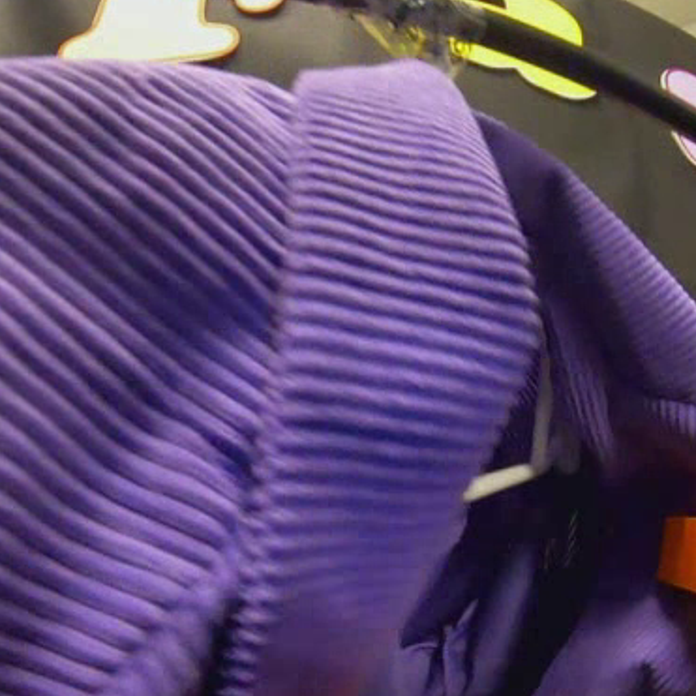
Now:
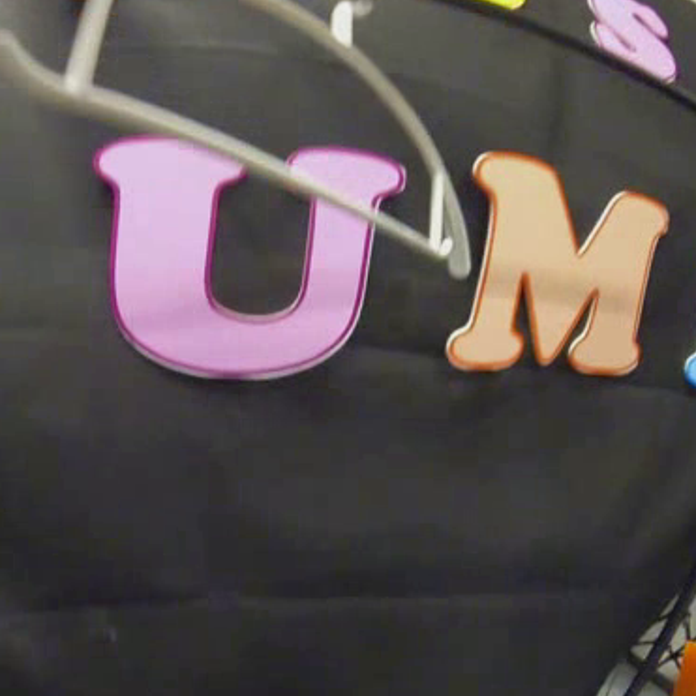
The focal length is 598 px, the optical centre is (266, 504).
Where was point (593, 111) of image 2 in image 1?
[677, 228]
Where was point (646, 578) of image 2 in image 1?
out of view
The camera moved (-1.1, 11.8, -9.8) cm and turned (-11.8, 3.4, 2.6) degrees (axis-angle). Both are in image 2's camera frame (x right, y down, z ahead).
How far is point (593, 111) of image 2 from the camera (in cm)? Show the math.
Same point in image 1: (677, 228)
Lens distortion: too large to triangulate
Depth ≈ 50.7 cm
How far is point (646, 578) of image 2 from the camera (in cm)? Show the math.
Same point in image 1: out of view, so can't triangulate
Depth ≈ 87.6 cm
